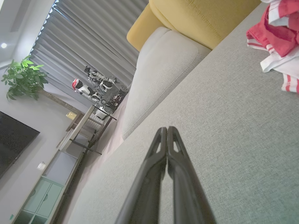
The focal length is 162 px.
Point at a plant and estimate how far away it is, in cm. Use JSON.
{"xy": [23, 78], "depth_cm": 282.3}
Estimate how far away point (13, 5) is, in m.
2.53
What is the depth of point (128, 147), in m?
0.47
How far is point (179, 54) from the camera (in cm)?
70.1
